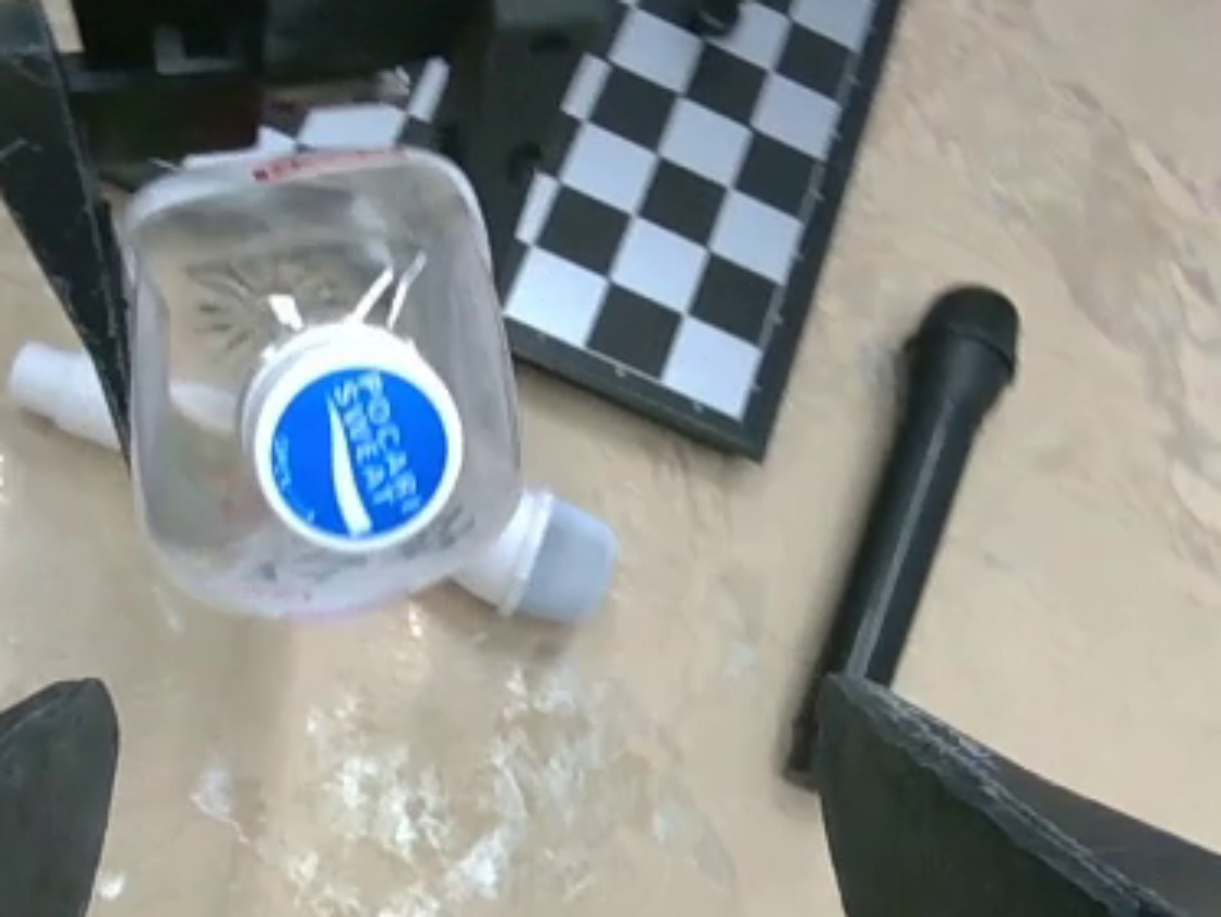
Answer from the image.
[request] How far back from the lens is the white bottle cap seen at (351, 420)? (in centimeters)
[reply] 17.4 centimeters
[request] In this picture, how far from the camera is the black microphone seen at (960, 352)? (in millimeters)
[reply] 539 millimeters
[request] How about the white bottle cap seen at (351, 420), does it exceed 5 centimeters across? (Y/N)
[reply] N
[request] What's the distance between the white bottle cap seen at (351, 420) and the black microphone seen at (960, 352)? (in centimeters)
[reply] 43.2 centimeters
